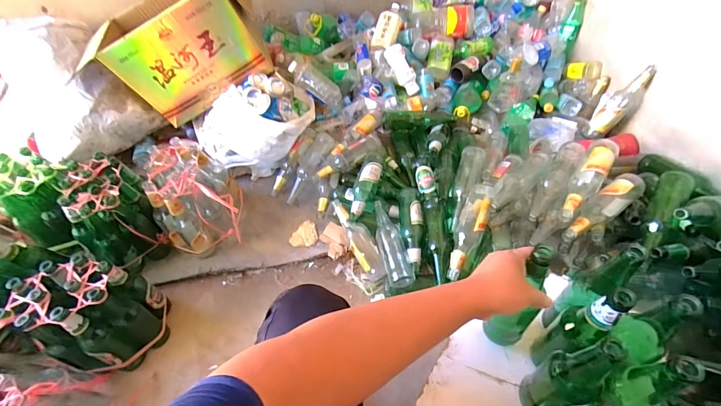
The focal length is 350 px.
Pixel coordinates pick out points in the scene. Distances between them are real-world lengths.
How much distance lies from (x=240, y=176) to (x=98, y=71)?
1.777ft

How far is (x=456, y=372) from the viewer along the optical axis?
0.61 meters

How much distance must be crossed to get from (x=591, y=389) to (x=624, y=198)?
2.108 feet

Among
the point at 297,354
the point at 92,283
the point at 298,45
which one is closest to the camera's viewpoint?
the point at 297,354

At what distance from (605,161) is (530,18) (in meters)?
0.79

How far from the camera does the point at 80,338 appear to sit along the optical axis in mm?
736

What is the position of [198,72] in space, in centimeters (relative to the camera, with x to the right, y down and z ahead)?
(-50.8, -41.1, 110.2)

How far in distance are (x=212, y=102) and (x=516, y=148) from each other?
1.00 m

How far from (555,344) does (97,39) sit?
1.50 metres

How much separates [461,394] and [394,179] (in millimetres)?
688

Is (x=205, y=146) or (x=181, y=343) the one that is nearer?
(x=181, y=343)

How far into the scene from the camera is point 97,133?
1111 millimetres

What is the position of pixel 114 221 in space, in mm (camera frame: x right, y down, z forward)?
(-630, 46, 898)

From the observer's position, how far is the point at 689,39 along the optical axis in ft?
3.04

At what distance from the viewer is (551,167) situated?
0.95m

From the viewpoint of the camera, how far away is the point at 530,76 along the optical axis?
50.13 inches

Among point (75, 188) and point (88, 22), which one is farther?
point (88, 22)

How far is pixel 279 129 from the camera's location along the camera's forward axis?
42.46 inches

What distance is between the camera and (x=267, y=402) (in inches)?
10.88

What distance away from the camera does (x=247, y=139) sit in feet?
3.57

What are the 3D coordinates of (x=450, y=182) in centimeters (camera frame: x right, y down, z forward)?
(25.8, -5.9, 100.6)

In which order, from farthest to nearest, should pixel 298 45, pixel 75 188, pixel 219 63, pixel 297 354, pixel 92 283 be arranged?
pixel 298 45
pixel 219 63
pixel 75 188
pixel 92 283
pixel 297 354
